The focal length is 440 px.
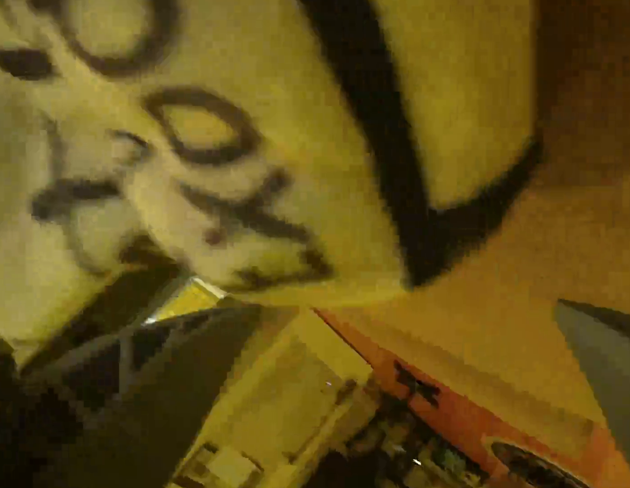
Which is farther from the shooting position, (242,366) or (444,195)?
(242,366)

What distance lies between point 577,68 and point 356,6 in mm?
65

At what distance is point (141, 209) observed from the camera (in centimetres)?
10.5

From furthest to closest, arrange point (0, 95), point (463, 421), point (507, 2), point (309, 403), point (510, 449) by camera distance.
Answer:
point (309, 403) → point (463, 421) → point (510, 449) → point (0, 95) → point (507, 2)

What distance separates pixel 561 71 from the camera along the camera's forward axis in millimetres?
93

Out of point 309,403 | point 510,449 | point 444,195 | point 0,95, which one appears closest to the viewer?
point 444,195

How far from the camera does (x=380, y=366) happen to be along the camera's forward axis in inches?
136.50

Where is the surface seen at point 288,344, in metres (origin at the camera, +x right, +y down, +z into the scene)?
(-0.219, 0.796, 3.553)

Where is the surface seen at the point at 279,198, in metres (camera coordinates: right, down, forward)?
(-0.007, -0.008, 0.082)

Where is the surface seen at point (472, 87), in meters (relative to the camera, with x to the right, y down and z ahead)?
(0.027, -0.027, 0.070)

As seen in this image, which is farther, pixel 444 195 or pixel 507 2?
pixel 444 195

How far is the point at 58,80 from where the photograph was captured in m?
0.104

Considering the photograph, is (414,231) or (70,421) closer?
(70,421)

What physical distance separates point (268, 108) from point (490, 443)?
3.442 meters

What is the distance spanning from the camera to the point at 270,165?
0.255 feet

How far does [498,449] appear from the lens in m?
2.935

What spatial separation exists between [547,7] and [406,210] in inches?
2.25

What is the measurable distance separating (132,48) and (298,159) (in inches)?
1.22

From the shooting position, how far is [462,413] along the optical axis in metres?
2.951

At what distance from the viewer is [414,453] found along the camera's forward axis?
12.878 feet

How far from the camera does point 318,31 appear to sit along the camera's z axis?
6.0 centimetres

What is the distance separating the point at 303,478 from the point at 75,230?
422.7cm

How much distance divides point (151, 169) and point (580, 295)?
0.149m
